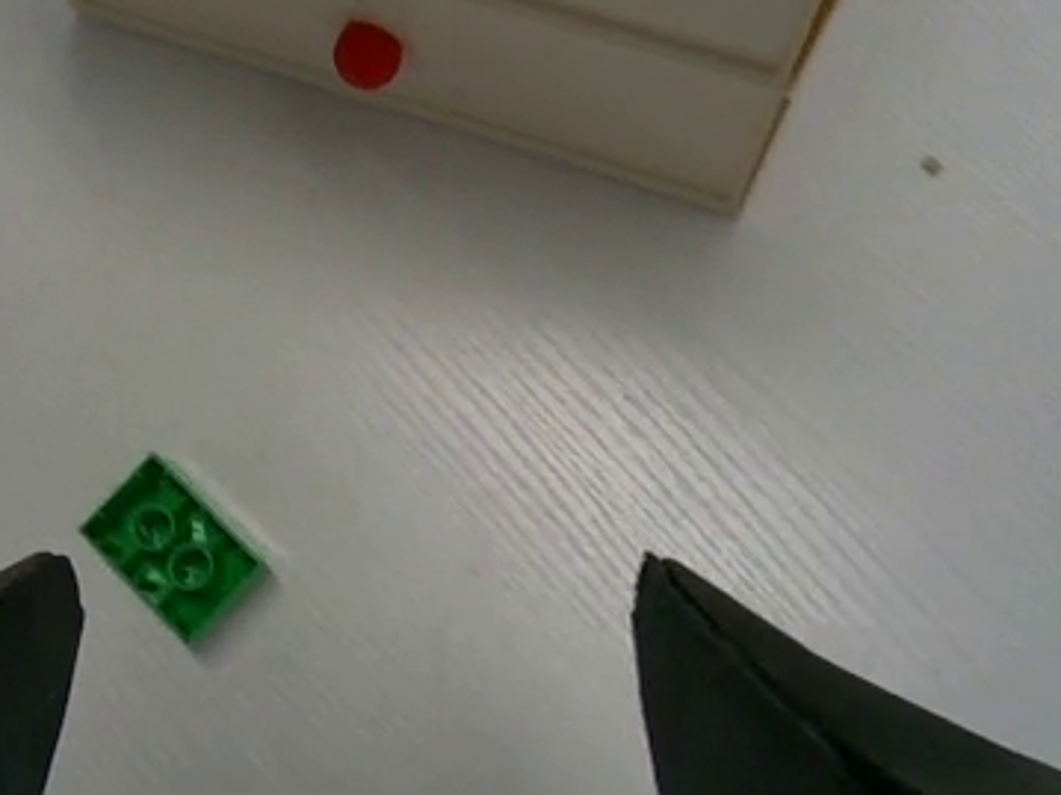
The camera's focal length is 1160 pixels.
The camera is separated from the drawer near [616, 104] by 30.9 cm.
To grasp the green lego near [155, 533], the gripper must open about 3.1 cm.
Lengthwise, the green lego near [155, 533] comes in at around 4.9 cm.
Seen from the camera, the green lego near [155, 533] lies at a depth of 33.5 cm.
